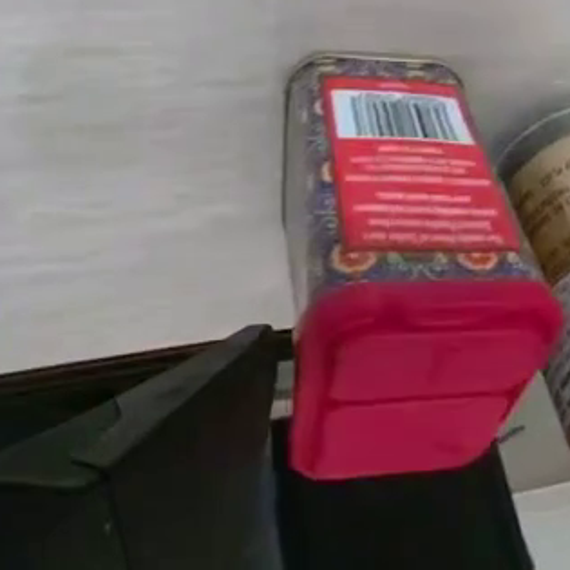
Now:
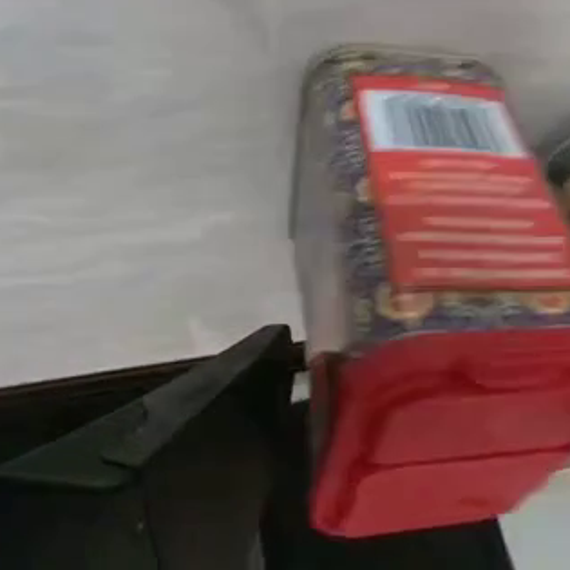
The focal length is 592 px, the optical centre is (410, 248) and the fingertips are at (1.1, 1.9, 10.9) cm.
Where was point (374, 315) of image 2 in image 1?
[327, 269]
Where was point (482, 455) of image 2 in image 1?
[432, 395]
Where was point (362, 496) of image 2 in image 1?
[330, 433]
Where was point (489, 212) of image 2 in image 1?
[433, 188]
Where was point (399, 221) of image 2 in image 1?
[353, 195]
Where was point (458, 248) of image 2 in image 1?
[403, 217]
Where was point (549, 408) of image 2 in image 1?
[479, 350]
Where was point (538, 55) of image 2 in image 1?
[506, 54]
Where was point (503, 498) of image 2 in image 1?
[466, 443]
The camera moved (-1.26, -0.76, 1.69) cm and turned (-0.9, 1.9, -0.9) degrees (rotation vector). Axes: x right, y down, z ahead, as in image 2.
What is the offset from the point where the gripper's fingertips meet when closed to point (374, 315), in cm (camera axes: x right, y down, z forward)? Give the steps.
In image 1: (327, 269)
Lens distortion: small
Corrected for the turn = (327, 269) rotated by (0.9, -1.9, 0.9) degrees = (307, 258)
Shift in x = 307 - 374 = -67 px
Pixels from centre = 307 - 410 = -103 px
Depth = (focal length * move right - pixels from centre * move ahead) / shift = (592 * (-1.26) - (-103) * 1.69) / (-67) = (-745.92 - (-174.07)) / (-67) = -571.85 / (-67) = 8.5 cm
Right of the camera = (x - centre x) * depth / focal length = (374 - 410) * 8.5 / 592 = -0.5 cm
Down from the camera = (y - centre y) * depth / focal length = (315 - 248) * 8.5 / 592 = 1.0 cm
From the fingertips = (right, down, depth) - fingertips = (-0.5, 1.0, 8.5) - (1.1, 1.9, 10.9) = (-1.6, -0.9, -2.4) cm
Between the fingers? maybe
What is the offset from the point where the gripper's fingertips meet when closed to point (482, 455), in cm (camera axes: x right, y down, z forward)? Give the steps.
In image 1: (432, 395)
Lens distortion: small
Corrected for the turn = (432, 395) rotated by (0.9, -1.9, 0.9) degrees = (410, 385)
Shift in x = 410 - 482 = -72 px
Pixels from centre = 410 - 410 = 0 px
Depth = (focal length * move right - pixels from centre * move ahead) / shift = (592 * (-1.26) - 0 * 1.69) / (-72) = (-745.92 - 0) / (-72) = -745.92 / (-72) = 10.4 cm
Right of the camera = (x - centre x) * depth / focal length = (482 - 410) * 10.4 / 592 = 1.3 cm
Down from the camera = (y - centre y) * depth / focal length = (455 - 248) * 10.4 / 592 = 3.6 cm
From the fingertips = (right, down, depth) - fingertips = (1.3, 3.6, 10.4) - (1.1, 1.9, 10.9) = (0.2, 1.7, -0.5) cm
Between the fingers? maybe
